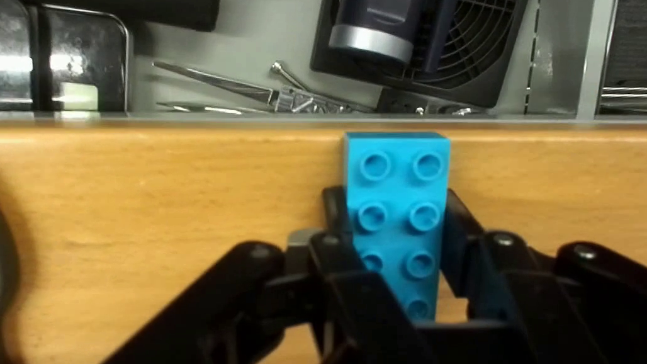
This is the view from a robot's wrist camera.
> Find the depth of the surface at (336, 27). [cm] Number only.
27.3
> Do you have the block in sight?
Yes
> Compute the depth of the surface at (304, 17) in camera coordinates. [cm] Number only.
31.3
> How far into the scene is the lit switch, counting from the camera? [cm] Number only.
Not in this picture
